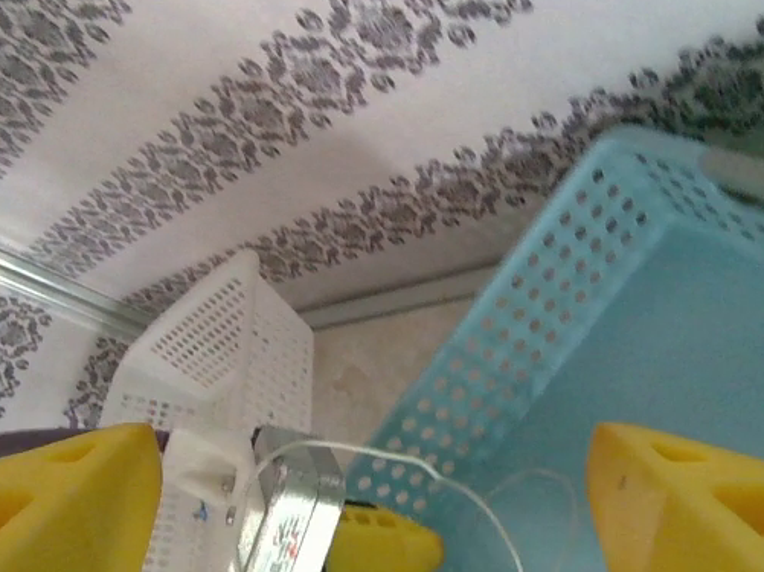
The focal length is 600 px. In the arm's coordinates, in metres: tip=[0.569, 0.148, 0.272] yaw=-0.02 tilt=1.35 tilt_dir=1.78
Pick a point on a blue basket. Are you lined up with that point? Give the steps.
Blue basket: pixel (661, 304)
Spot straight below the gripper: below the picture
Offset right in the picture: about -0.012 m
Offset up in the picture: about 0.172 m
Picture right, in the arm's axes = (cos(yaw), sin(yaw)) = (cos(-0.02), sin(-0.02)) = (1.000, -0.020)
Picture up, in the arm's axes = (-sin(yaw), cos(yaw)) = (0.020, 1.000)
Move = offset right * picture right + offset up * picture up = -0.012 * (1.000, -0.020) + 0.172 * (0.020, 1.000) = (-0.009, 0.172) m
New position = tip + move = (0.569, 0.148) + (-0.009, 0.172) = (0.560, 0.320) m
Distance to move = sqrt((-0.009)^2 + 0.172^2) = 0.172 m
Lined up (within 0.02 m)? 0.172 >= 0.02, so no
